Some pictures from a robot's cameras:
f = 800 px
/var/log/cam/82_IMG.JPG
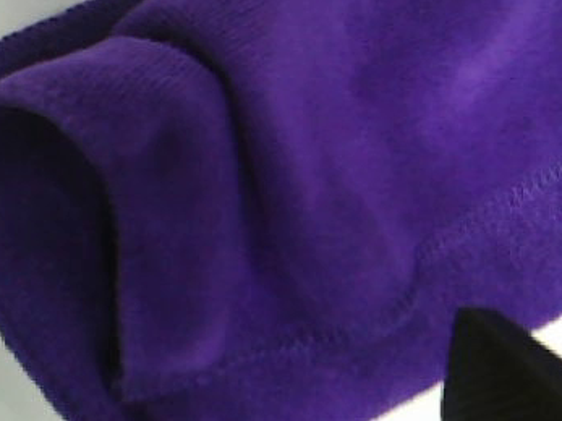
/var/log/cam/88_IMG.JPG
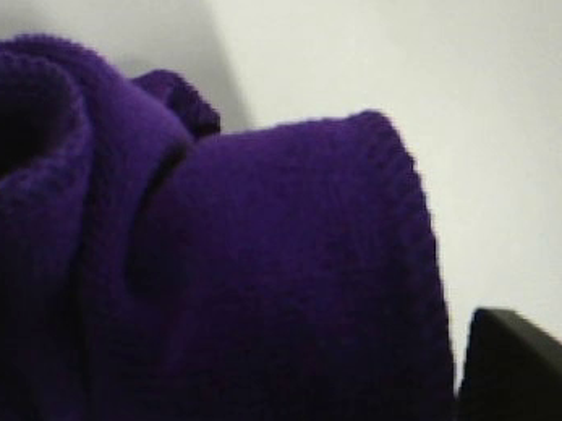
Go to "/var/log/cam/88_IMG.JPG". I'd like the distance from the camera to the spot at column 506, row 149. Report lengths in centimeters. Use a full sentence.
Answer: The z-distance from the camera to the spot at column 506, row 149 is 23.7cm.
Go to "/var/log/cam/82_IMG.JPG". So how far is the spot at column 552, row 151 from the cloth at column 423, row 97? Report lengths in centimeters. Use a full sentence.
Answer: In the real scene, the spot at column 552, row 151 and the cloth at column 423, row 97 are separated by 4.0cm, point to point.
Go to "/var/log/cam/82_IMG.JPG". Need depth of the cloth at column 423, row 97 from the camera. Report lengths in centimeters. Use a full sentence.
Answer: From where the picture was taken, the cloth at column 423, row 97 is about 19.1cm away.
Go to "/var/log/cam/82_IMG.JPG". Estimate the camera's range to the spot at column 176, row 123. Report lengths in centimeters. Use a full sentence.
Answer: The spot at column 176, row 123 is at a depth of 15.8cm.
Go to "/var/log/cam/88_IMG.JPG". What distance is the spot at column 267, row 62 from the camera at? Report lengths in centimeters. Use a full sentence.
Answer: The distance from the camera to the spot at column 267, row 62 is 17.6cm.
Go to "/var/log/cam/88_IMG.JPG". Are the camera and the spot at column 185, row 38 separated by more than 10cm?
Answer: yep
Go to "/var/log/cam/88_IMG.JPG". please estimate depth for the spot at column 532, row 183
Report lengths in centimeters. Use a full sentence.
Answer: The camera's distance to the spot at column 532, row 183 comes out to 24.7cm.
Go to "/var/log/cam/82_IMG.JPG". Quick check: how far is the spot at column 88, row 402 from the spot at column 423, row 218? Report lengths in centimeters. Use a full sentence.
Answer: The straight-line distance between the spot at column 88, row 402 and the spot at column 423, row 218 is 9.0cm.
